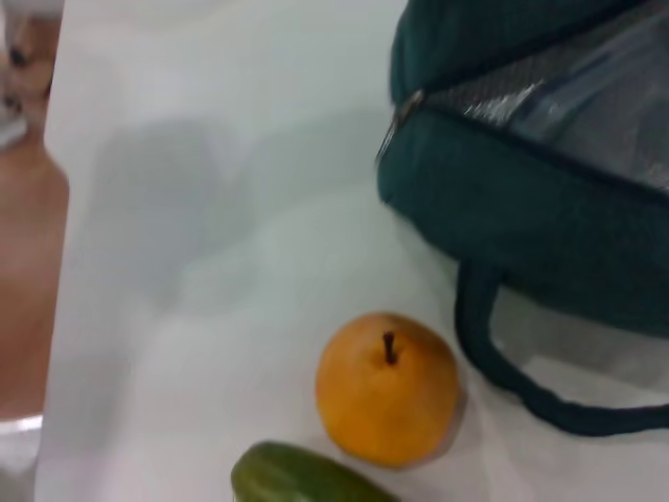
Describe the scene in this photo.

A dark teal zippered bag lies open on a white surface, showing a shiny lining, with its strap looping toward the viewer. Near it sit a round yellow-orange fruit with a dark stem and a green item that is cut off by the bottom edge. A brown floor shows on the left, and the picture is slightly blurry.

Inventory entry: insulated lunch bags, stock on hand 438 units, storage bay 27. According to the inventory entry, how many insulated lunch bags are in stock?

438 units

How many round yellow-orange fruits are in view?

One

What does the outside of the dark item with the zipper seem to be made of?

Fabric

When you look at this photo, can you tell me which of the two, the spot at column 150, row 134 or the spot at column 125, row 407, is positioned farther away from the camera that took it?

The spot at column 150, row 134.

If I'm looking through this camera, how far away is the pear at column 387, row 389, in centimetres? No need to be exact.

28 cm.

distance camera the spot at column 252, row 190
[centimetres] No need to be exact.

42 cm.

